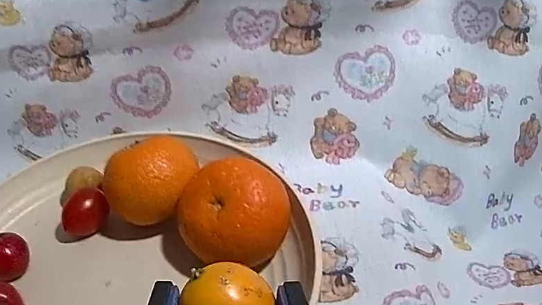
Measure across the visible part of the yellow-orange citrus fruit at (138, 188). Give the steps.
Actual size ≈ 4.6 cm
Endpoints: (122, 217), (169, 136)
Size in pixels = sqrt((169 - 122)^2 + (217 - 136)^2) = 94 px
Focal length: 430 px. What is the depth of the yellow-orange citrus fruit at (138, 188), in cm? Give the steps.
Distance = focal length * actual size / size in pixels = 430 * 4.6 / 94 = 21.0 cm
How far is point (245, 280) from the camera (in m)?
0.112
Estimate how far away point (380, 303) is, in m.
0.174
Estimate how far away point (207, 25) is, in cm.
21.9
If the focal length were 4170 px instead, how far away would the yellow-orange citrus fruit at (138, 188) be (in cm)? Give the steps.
Distance = focal length * actual size / size in pixels = 4170 * 4.6 / 94 = 204.1 cm
